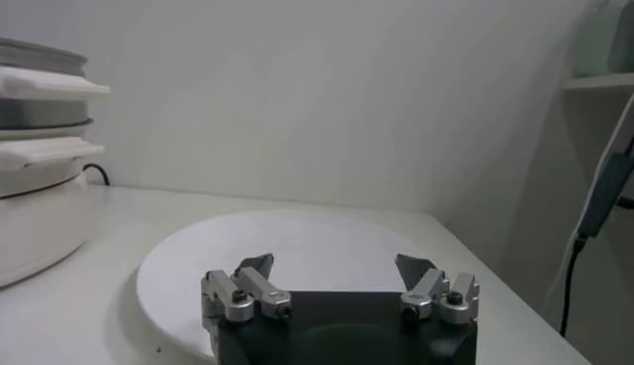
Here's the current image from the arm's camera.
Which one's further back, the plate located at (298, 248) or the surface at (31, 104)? The plate located at (298, 248)
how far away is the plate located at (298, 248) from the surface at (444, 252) 22.6 centimeters
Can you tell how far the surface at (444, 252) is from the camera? 49.5 centimeters
